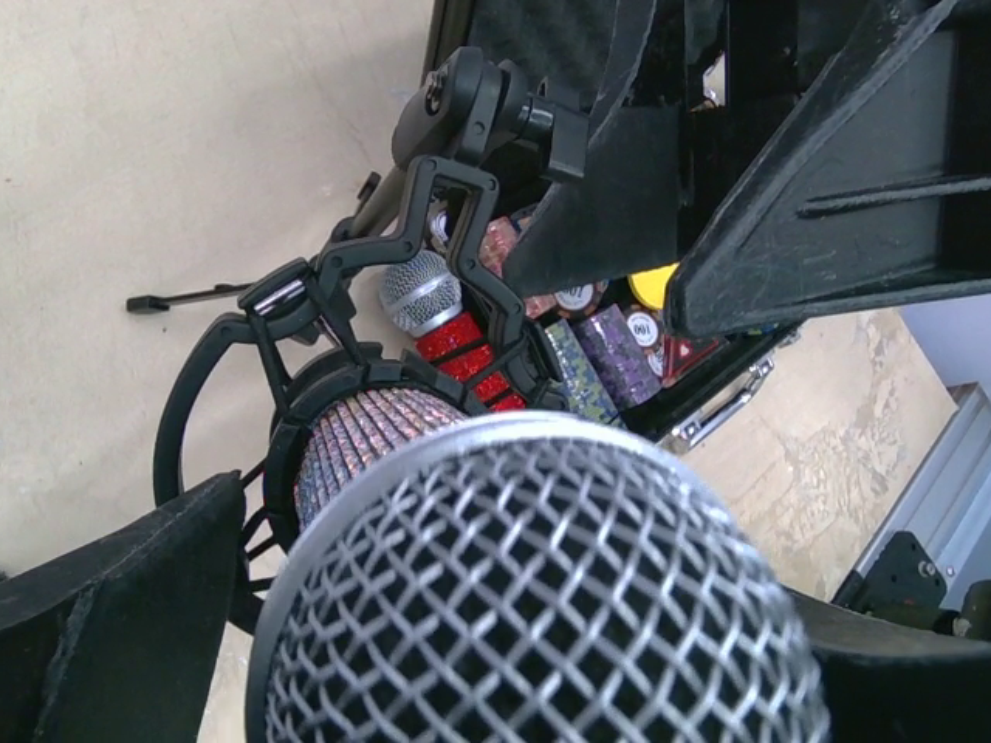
* **gap fingertips the red-glitter microphone:** 26.0 centimeters.
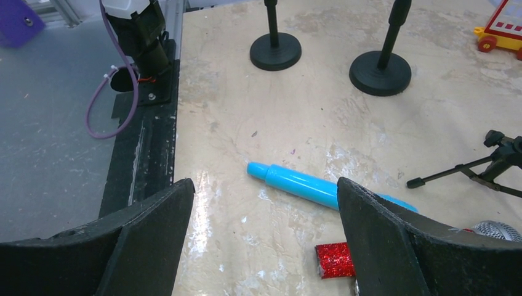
* **gap fingertips the light blue microphone:** 22.6 centimeters.
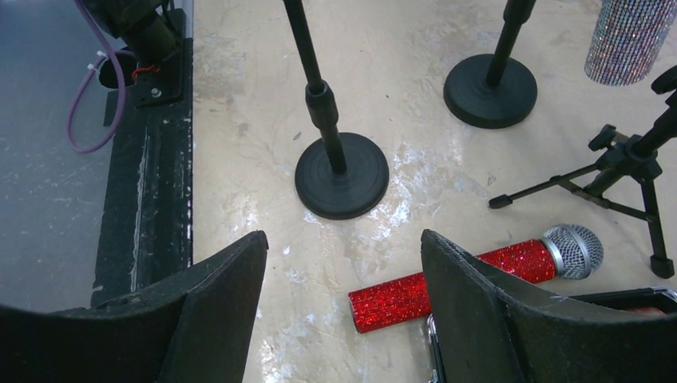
* **gap fingertips the black round-based microphone stand near (342,175):** 24.7 centimeters.
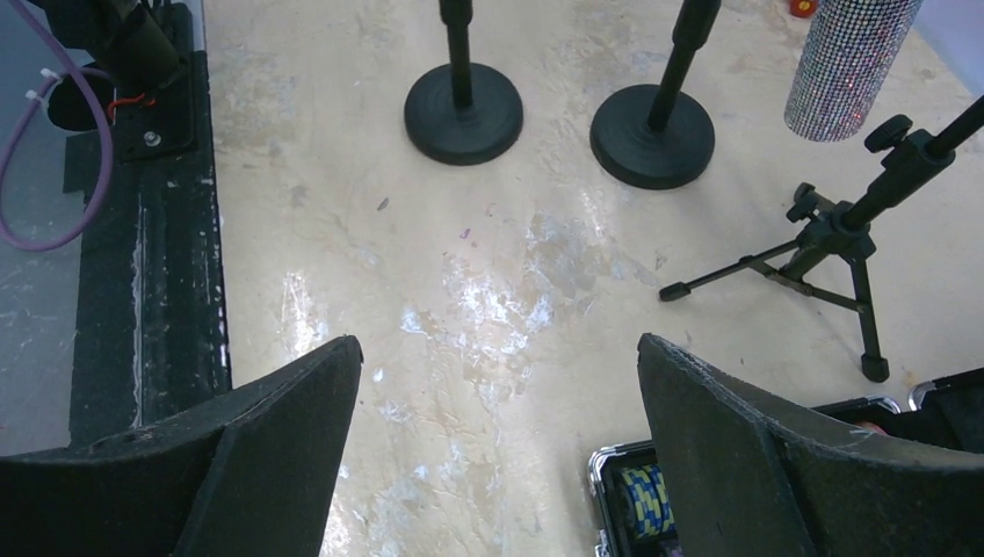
* **gap fingertips the black round-based microphone stand near (462,109):** 35.9 centimeters.
